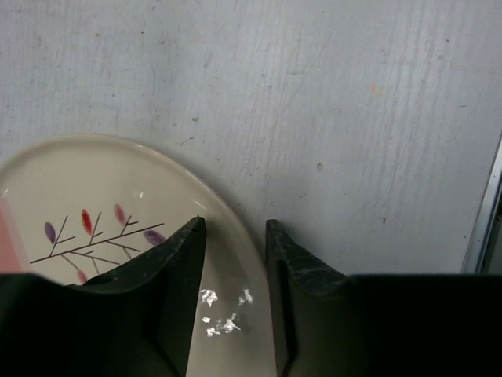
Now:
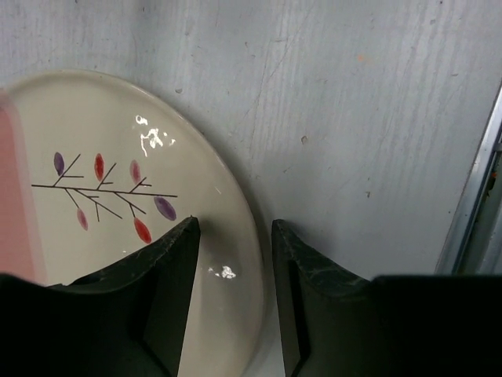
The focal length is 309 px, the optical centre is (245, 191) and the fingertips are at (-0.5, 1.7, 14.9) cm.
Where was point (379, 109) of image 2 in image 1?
[392, 137]
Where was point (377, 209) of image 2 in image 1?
[393, 234]
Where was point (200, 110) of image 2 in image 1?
[216, 138]
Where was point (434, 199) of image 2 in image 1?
[448, 225]
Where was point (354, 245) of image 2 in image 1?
[370, 269]
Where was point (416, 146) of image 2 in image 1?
[429, 173]
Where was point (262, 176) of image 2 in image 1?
[278, 202]
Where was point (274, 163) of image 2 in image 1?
[290, 189]
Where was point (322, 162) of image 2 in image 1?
[338, 188]
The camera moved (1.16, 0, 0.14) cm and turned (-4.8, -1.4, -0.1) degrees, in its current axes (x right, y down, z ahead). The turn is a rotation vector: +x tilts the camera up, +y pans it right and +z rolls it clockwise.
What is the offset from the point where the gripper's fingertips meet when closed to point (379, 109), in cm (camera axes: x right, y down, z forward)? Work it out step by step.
Match in image 1: (392, 137)
Lens distortion: small
Corrected for the turn = (392, 137) rotated by (4.8, 1.4, 0.1) degrees = (404, 109)
Shift in x = 404 - 379 = 25 px
Pixels from centre = 404 - 245 = 159 px
Depth = (focal length * move right - pixels from centre * move ahead) / shift = (309 * 1.16 - 159 * 0.14) / 25 = (358.44 - 22.26) / 25 = 336.18 / 25 = 13.4 cm
Right of the camera = (x - centre x) * depth / focal length = (379 - 245) * 13.4 / 309 = 5.8 cm
Down from the camera = (y - centre y) * depth / focal length = (109 - 191) * 13.4 / 309 = -3.6 cm
From the fingertips = (right, down, depth) - fingertips = (5.8, -3.6, 13.4) - (-0.5, 1.7, 14.9) = (6.3, -5.3, -1.5) cm
Between the fingers? no
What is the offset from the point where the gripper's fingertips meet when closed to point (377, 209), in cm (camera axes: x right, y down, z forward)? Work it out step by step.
Match in image 1: (393, 234)
Lens distortion: small
Corrected for the turn = (393, 234) rotated by (4.8, 1.4, 0.1) degrees = (401, 208)
Shift in x = 401 - 377 = 24 px
Pixels from centre = 401 - 245 = 156 px
Depth = (focal length * move right - pixels from centre * move ahead) / shift = (309 * 1.16 - 156 * 0.14) / 24 = (358.44 - 21.84) / 24 = 336.6 / 24 = 14.0 cm
Right of the camera = (x - centre x) * depth / focal length = (377 - 245) * 14.0 / 309 = 6.0 cm
Down from the camera = (y - centre y) * depth / focal length = (209 - 191) * 14.0 / 309 = 0.8 cm
From the fingertips = (right, down, depth) - fingertips = (6.0, 0.8, 14.0) - (-0.5, 1.7, 14.9) = (6.5, -0.9, -0.9) cm
Between the fingers? no
